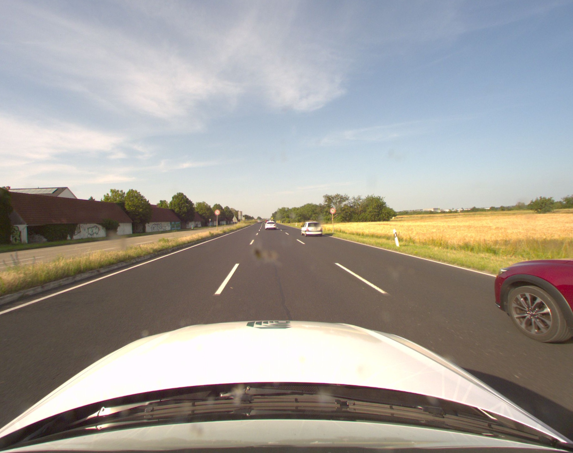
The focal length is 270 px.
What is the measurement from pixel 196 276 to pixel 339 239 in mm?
15343

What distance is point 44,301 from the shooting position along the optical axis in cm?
497

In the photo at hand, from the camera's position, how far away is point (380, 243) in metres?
15.9

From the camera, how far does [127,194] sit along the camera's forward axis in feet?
176

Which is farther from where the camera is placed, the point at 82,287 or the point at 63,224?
the point at 63,224

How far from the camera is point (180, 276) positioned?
23.6 feet

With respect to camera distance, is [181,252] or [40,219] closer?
[181,252]

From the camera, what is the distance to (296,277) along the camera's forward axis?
715 cm

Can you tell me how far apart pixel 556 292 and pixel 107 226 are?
53.3 m

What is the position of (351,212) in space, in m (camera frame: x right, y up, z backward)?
(17.92, 3.86, -76.39)

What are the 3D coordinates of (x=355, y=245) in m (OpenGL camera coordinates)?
(3.98, -1.10, -15.91)

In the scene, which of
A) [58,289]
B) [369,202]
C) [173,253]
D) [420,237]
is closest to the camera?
[58,289]

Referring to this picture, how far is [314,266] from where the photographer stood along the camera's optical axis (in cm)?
898

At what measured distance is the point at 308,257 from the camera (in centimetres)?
1134

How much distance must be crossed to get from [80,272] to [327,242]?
14527mm

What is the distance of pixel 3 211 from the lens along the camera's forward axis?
2849 cm

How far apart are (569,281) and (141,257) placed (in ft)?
38.1

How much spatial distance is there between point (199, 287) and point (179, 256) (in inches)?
239

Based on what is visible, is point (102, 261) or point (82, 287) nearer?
point (82, 287)

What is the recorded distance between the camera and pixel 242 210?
77367mm

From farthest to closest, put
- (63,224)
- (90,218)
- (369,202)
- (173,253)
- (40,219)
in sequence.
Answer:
(369,202)
(90,218)
(63,224)
(40,219)
(173,253)

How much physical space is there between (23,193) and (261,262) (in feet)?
132

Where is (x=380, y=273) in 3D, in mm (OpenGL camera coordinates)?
(2665, -1320, -7884)
